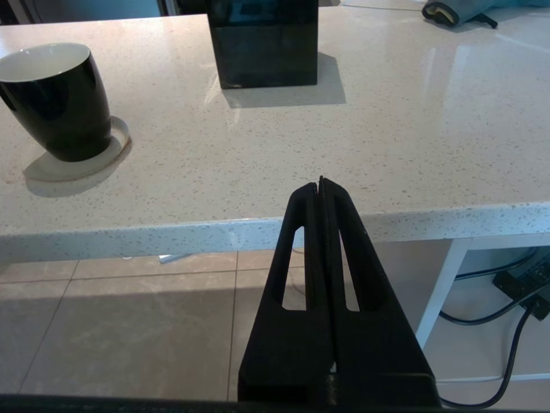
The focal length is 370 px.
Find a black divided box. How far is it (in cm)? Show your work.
Location: (262, 29)
Edge pixels: (212, 44), (317, 44)
Span in the image = 317 - 212 = 105 px
True span ≈ 11.9 cm
Distance = focal length × true span / span in the image = 370 × 11.9 / 105 = 41.9 cm
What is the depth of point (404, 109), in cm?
39.8
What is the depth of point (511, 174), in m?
0.323
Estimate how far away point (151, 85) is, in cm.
46.0
